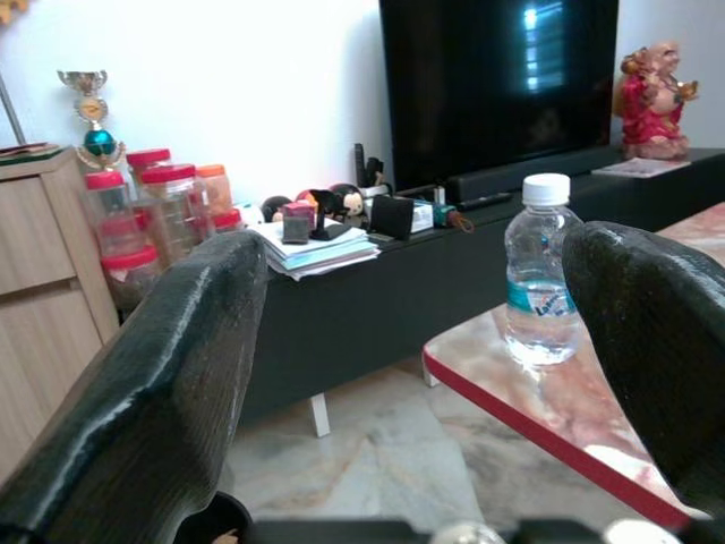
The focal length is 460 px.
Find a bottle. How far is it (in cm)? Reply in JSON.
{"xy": [542, 317], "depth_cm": 31.3}
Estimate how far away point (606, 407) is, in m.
0.275
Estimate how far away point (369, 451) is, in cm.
122.8
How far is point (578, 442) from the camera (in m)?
0.254
